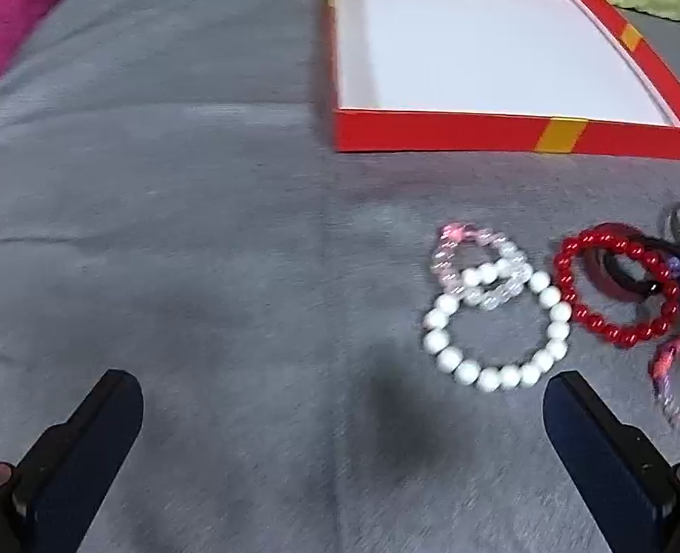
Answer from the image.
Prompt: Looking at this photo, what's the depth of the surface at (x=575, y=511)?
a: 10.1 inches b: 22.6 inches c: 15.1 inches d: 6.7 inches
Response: d

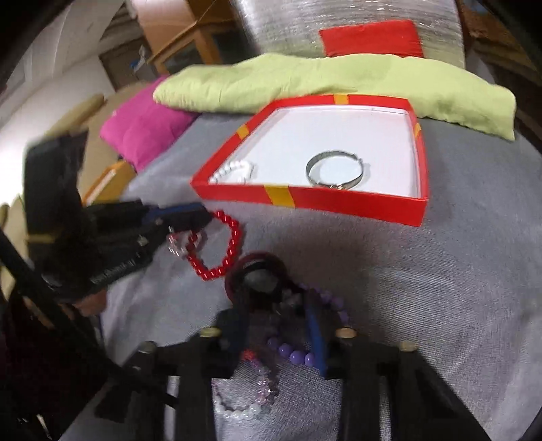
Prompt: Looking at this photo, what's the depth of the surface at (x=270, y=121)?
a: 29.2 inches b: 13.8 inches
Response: b

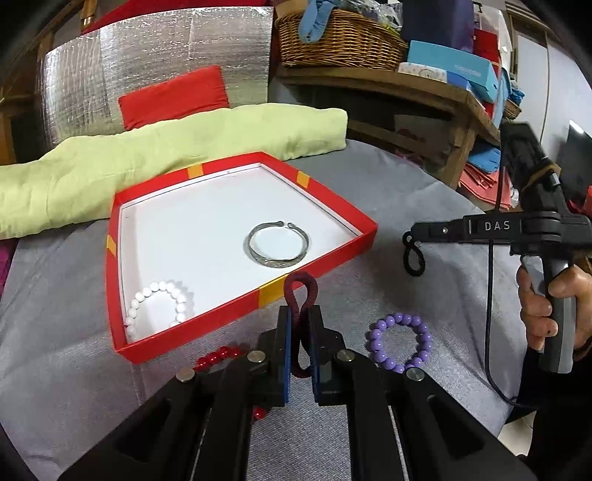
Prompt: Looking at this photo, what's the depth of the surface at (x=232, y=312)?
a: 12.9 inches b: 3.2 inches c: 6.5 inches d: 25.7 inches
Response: c

